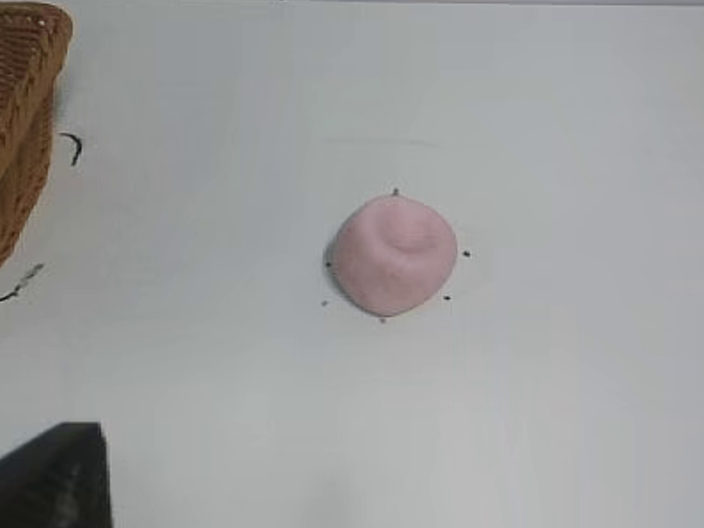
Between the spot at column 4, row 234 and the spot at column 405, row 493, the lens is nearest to the spot at column 405, row 493.
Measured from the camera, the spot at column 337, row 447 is 0.415 metres away.
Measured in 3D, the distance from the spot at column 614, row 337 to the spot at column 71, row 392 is 0.265 metres.
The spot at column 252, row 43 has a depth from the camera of 0.669 metres.
